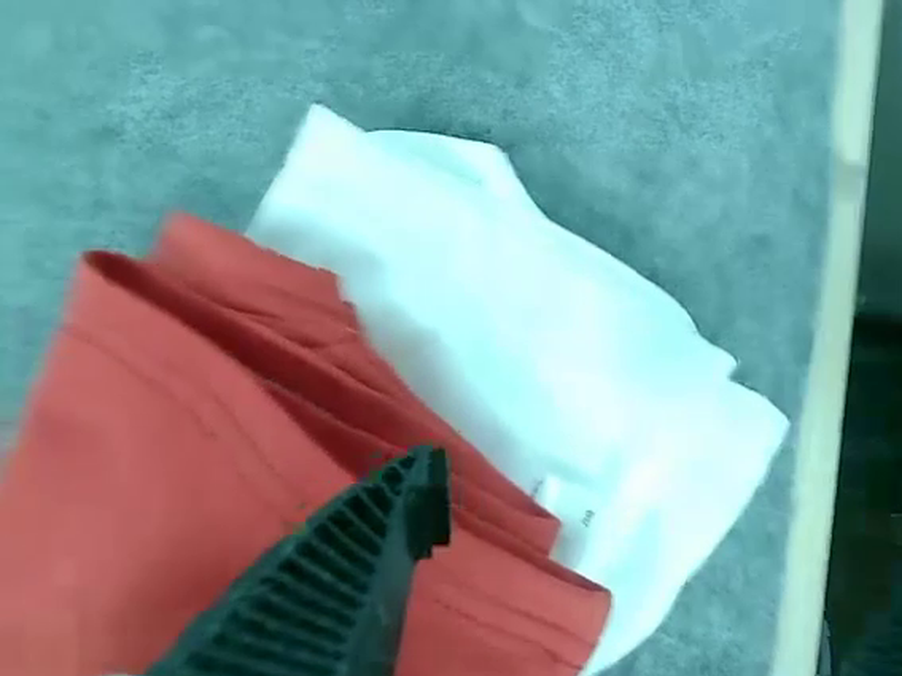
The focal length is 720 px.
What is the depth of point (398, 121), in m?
0.212
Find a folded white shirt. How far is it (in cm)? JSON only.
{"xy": [525, 366], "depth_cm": 19.1}
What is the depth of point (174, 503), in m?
0.161
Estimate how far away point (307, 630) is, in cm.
8.5
